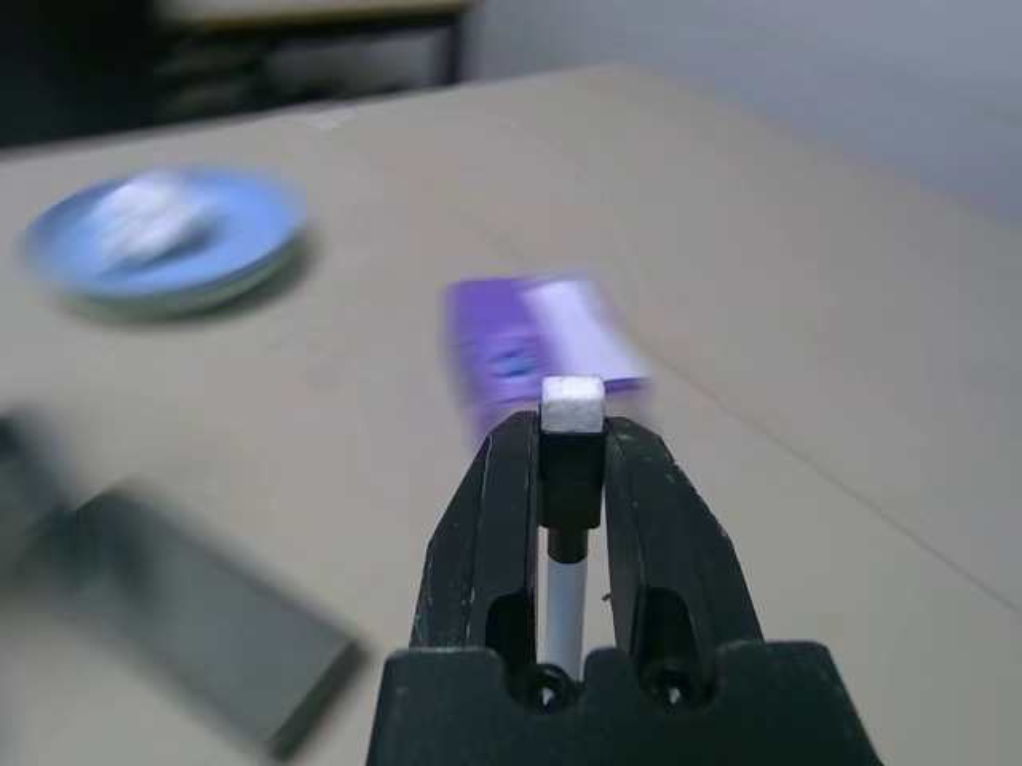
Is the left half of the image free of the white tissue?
no
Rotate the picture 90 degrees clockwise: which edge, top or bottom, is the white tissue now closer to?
top
